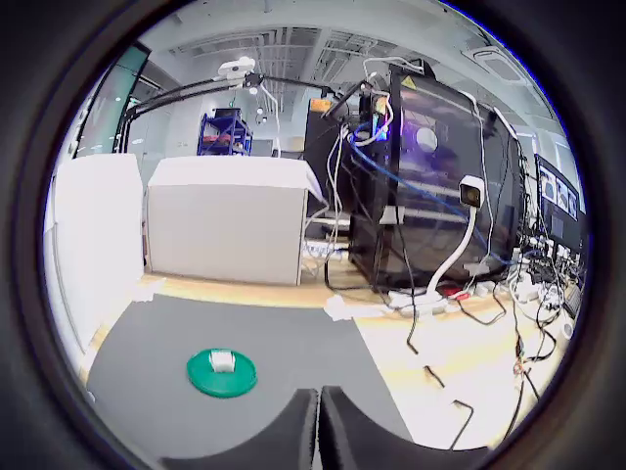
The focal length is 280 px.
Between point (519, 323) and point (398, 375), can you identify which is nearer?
point (398, 375)

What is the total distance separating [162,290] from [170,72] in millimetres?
3973

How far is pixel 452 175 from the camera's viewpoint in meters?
0.494

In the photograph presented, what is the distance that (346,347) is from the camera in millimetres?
349

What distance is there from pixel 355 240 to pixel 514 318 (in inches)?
18.51

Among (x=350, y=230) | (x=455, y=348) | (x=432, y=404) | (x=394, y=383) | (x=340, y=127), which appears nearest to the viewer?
(x=432, y=404)

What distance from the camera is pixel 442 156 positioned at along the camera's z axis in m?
0.479

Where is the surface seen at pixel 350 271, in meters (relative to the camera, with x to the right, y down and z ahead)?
(0.080, 0.067, 0.644)

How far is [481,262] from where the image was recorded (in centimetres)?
56.7

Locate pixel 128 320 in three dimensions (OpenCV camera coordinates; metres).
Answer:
(-0.296, 0.123, 0.304)

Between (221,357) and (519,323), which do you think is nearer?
(221,357)

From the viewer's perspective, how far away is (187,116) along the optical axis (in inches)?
149.11

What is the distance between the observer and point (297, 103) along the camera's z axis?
4.337 metres

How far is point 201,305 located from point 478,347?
464mm

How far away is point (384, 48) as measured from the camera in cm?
266.4

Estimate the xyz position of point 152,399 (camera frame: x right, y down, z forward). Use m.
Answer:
(-0.176, 0.168, 0.174)

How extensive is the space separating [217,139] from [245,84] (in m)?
3.639

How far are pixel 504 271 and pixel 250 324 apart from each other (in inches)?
26.86

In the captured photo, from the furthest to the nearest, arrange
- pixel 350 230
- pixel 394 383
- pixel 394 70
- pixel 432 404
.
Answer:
pixel 350 230, pixel 394 70, pixel 394 383, pixel 432 404

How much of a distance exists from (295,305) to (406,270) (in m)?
0.231

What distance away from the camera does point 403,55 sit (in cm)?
262.9

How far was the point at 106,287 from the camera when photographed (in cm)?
29.6

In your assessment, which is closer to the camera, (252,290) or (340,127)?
(252,290)
